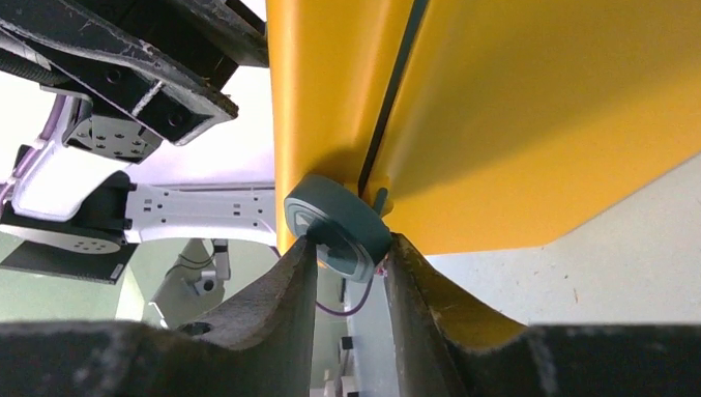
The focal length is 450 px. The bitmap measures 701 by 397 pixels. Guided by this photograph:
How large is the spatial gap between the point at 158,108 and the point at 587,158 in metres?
0.176

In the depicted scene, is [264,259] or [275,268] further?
[264,259]

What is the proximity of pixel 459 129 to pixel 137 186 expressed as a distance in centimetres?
50.2

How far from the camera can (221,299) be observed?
1139 millimetres

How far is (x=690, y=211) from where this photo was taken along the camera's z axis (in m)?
0.166

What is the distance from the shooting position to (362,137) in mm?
117

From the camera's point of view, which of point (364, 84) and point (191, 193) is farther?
point (191, 193)

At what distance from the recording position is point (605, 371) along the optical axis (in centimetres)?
3.2

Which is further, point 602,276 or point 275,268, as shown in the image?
point 602,276

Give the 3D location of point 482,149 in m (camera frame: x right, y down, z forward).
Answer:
(0.040, -0.015, 0.135)

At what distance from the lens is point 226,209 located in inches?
22.15

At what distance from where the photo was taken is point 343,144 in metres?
0.120

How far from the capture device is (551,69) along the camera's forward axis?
0.104 metres

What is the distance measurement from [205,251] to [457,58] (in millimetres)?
1119

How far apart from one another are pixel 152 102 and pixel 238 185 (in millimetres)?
823

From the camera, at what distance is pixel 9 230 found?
0.451 meters

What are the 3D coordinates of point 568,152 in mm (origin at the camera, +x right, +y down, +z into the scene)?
(73, -15, 147)

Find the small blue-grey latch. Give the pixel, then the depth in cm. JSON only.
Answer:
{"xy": [337, 222], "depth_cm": 12.7}
